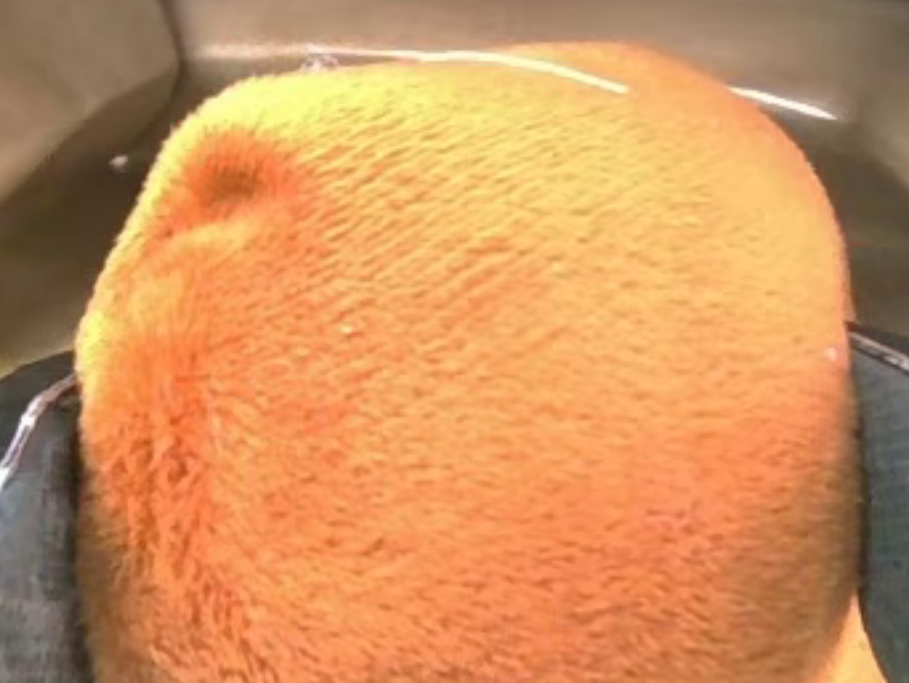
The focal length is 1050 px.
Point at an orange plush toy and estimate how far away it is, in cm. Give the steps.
Position in the image: (466, 458)
Edges: (82, 518), (851, 441)
Size in pixels = √((851 - 82)² + (518 - 441)²) = 773 px
True size ≈ 6.2 cm
Depth = focal length · true size / size in pixels = 1050 · 6.2 / 773 = 8.4 cm
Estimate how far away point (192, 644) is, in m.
0.076
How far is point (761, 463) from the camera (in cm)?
8.1
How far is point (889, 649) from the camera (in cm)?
8.4
